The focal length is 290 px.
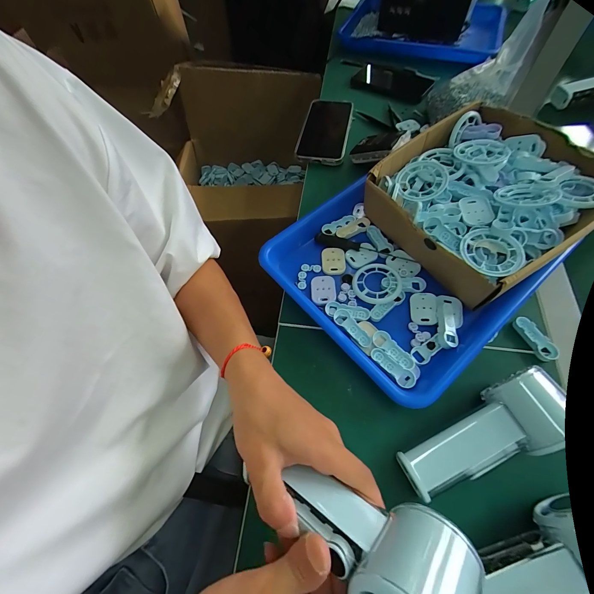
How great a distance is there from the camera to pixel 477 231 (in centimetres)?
30.4

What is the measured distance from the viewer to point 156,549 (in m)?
0.31

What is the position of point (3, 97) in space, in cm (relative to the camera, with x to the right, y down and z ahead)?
(-14.7, -9.9, 14.7)

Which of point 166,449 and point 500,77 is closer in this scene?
point 166,449

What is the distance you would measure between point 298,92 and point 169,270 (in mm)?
639

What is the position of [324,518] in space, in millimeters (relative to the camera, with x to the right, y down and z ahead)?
(17, 139, 186)

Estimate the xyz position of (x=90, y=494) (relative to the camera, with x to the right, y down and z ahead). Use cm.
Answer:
(-15.9, 15.2, 22.7)

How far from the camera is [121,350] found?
238 millimetres

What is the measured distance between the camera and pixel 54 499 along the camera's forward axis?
0.20 m

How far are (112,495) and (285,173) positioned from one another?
0.87m

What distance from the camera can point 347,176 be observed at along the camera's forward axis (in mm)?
481

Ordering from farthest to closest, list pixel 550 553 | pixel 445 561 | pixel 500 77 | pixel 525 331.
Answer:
pixel 500 77
pixel 525 331
pixel 550 553
pixel 445 561

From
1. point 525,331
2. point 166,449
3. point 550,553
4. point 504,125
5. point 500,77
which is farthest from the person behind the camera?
point 500,77

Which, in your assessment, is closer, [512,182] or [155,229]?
[155,229]

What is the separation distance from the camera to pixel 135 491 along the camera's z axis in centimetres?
25.7

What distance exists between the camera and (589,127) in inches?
21.02

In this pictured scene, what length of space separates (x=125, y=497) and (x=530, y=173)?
51.8 centimetres

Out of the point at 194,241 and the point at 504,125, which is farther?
the point at 504,125

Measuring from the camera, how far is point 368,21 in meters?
0.73

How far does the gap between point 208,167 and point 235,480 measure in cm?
84.6

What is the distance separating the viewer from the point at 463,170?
0.34m

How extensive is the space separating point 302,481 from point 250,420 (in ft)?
0.18

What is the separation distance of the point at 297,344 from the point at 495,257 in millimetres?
230
